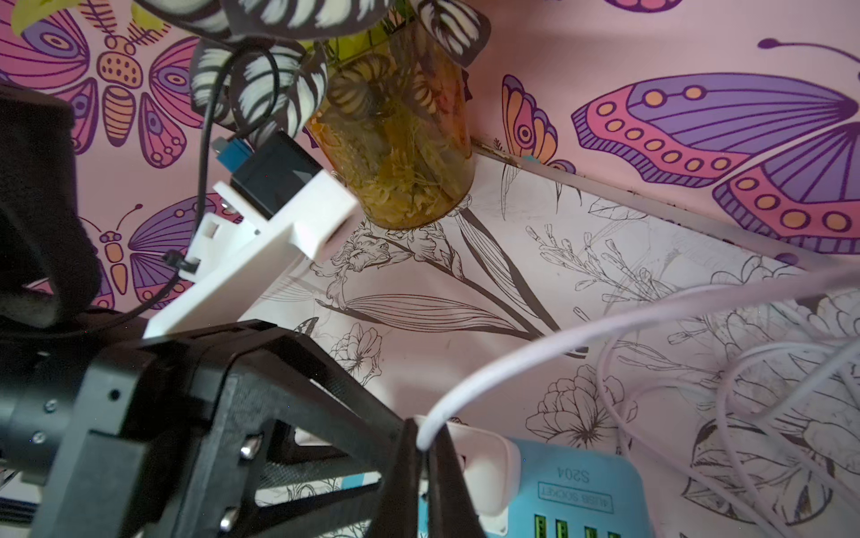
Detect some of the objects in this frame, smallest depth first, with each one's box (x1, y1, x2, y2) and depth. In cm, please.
blue power strip: [505, 439, 653, 538], 15.0 cm
amber glass vase: [308, 23, 474, 229], 24.9 cm

